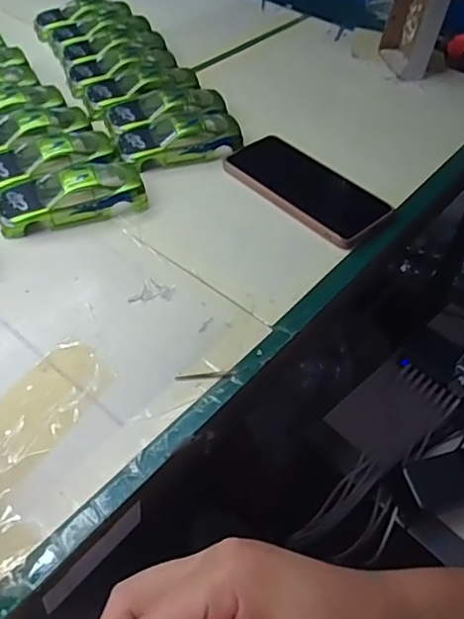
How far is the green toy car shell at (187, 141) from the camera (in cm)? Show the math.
Opposite edges: (119, 152), (239, 126)
Physical size ≈ 12.6 cm
Apparent size = √((239 - 119)² + (152 - 126)²) = 123 px
Focal length ≈ 570 px
Distance = focal length · physical size / apparent size = 570 · 12.6 / 123 = 58.4 cm
